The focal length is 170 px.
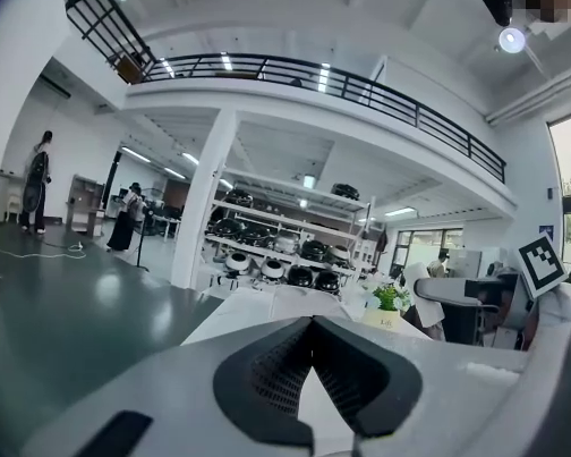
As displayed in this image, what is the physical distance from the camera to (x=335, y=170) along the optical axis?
3224 millimetres

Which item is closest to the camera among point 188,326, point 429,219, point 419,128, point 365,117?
point 188,326

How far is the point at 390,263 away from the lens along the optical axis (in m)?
5.034

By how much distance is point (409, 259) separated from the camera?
15.004 feet

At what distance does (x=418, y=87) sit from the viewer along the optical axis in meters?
2.125

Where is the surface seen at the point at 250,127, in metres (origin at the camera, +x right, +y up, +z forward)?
(-0.642, 1.757, 2.778)

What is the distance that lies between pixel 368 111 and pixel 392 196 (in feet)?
7.948

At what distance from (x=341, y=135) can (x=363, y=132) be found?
11.07 inches

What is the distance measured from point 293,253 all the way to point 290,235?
0.754 ft

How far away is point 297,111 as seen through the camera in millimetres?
1898

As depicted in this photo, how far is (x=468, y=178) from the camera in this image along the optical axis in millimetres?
1697

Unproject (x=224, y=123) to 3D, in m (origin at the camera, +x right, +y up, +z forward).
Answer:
(-0.797, 1.322, 1.966)

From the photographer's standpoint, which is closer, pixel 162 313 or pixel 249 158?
pixel 162 313

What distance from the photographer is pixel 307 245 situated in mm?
2106

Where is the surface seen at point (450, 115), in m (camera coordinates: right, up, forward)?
(3.116, 2.283, 2.058)

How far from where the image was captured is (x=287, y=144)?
3.005 metres

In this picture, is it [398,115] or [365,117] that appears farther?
[398,115]

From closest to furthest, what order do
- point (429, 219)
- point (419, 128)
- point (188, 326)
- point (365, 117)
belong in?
point (188, 326) → point (365, 117) → point (419, 128) → point (429, 219)

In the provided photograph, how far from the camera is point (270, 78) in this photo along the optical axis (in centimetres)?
229.8

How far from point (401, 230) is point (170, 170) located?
8063 mm

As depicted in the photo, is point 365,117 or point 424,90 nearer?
point 365,117

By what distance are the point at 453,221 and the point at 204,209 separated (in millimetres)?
5434

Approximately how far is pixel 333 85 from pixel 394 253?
202.43 inches
